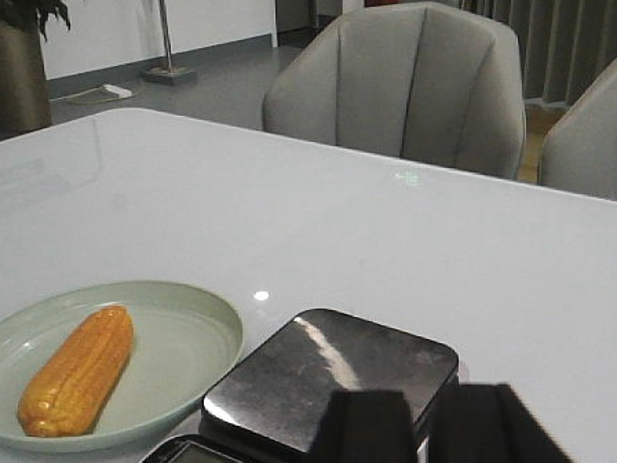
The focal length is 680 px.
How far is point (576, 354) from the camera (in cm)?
56.0
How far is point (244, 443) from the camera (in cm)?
41.8
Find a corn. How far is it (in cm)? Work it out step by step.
Location: (62, 401)
Endpoints: (51, 358), (110, 389)
Apparent span = √((110 - 51)² + (389 - 358)²) = 67 px
Actual span ≈ 4.3 cm
Distance from the camera = focal length × actual span / apparent span = 680 × 4.3 / 67 = 43.6 cm
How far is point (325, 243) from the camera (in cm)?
72.6
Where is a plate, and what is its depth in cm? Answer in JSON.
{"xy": [187, 330], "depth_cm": 56.0}
